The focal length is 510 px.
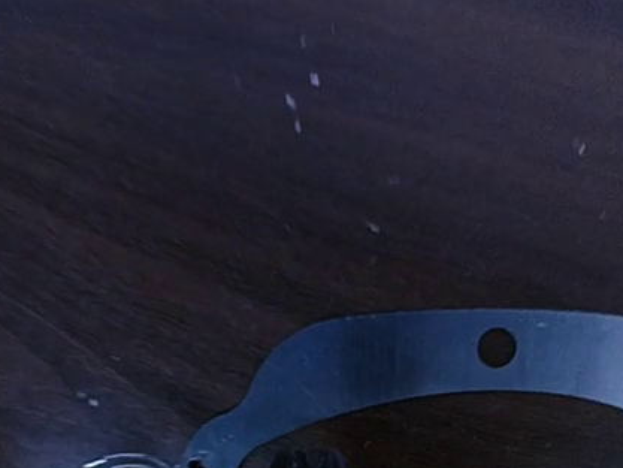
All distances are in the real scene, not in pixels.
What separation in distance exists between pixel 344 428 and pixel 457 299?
0.038 m

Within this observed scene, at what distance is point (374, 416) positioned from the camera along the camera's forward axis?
10.8cm

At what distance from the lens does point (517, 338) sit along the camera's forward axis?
0.351 feet

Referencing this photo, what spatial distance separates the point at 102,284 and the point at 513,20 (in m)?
0.128

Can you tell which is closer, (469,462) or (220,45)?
(469,462)

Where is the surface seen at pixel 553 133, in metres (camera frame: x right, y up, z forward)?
(0.060, 0.024, 0.113)

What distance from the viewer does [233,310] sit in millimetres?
117

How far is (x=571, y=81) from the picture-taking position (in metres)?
0.115

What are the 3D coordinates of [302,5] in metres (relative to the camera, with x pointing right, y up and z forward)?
(-0.002, 0.062, 0.128)

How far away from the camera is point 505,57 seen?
0.388 ft

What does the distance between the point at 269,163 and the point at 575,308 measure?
81mm

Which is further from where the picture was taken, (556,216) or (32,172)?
(32,172)

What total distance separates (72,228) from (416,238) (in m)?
0.089

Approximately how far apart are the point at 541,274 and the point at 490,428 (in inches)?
1.45

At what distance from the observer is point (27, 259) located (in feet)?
0.414

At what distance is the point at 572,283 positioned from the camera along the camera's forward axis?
0.352ft

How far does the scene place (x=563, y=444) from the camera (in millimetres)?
101

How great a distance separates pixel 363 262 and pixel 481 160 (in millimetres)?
37

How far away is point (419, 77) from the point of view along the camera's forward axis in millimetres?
120

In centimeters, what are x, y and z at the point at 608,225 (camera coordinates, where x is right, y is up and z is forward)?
(7.1, 0.1, 10.8)
